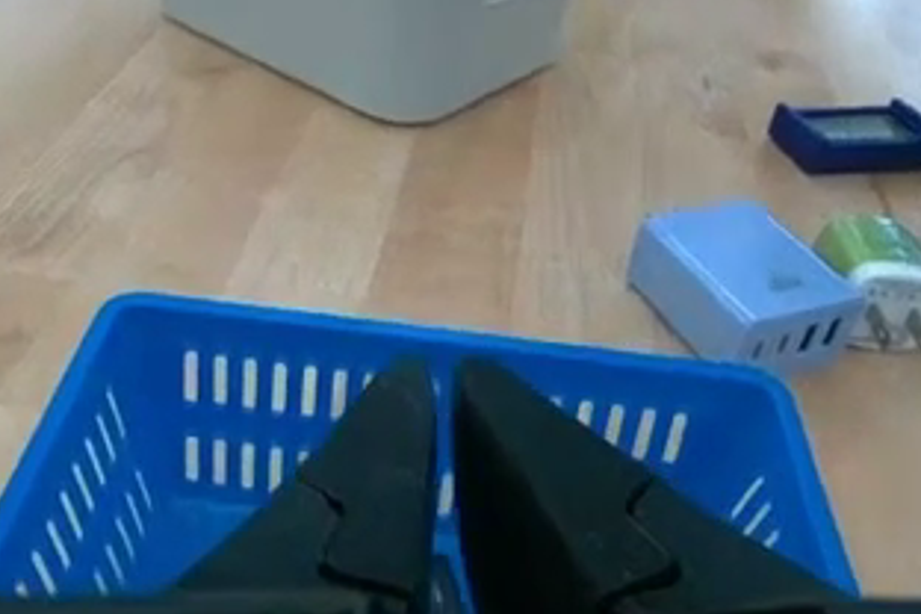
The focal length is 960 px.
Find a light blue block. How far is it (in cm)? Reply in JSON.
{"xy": [751, 299], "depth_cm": 29.0}
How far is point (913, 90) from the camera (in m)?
0.485
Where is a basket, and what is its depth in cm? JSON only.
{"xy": [397, 10], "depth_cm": 37.5}
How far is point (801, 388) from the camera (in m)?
0.301
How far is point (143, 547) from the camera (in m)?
0.232
